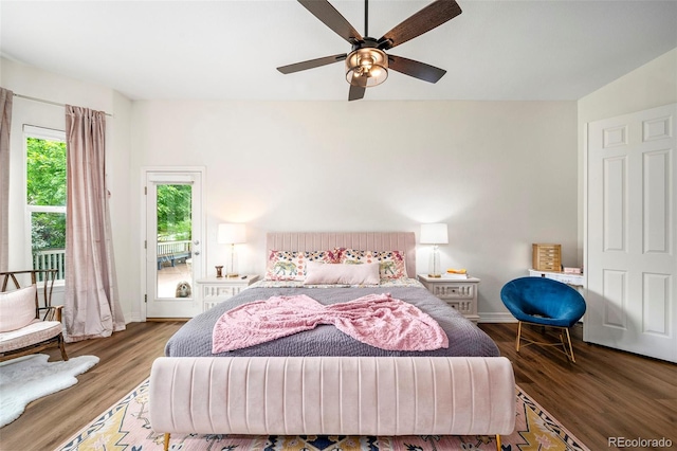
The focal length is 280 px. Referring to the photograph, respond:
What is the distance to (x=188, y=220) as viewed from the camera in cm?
380

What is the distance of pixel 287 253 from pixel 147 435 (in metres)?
2.08

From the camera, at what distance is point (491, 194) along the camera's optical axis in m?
3.72

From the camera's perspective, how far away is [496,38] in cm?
249

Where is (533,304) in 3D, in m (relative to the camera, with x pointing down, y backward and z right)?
(0.87, -3.05, 2.16)

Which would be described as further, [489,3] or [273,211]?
[273,211]

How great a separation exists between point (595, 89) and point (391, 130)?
8.17ft

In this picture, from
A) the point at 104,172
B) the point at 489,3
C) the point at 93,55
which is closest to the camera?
the point at 489,3

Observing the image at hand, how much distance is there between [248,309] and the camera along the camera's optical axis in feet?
6.77

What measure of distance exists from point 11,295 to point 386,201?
3864mm

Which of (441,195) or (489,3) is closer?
(489,3)

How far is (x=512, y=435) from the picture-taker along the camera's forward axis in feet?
5.56

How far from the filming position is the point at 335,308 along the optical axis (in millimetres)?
2049

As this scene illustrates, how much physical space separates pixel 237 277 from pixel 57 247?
2.05 meters

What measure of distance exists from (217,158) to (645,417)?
4707 mm

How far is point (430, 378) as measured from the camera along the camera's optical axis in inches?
58.6

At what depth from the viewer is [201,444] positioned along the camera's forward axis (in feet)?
5.38

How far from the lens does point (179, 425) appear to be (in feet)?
4.98

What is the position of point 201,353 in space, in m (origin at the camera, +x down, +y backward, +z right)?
(0.75, -1.61, -0.80)

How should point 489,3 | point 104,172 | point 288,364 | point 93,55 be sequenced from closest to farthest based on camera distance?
point 288,364 → point 489,3 → point 93,55 → point 104,172

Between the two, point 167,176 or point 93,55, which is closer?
point 93,55

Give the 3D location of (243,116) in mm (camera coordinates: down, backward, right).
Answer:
(-1466, -3732, -1280)

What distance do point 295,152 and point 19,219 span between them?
10.1 feet
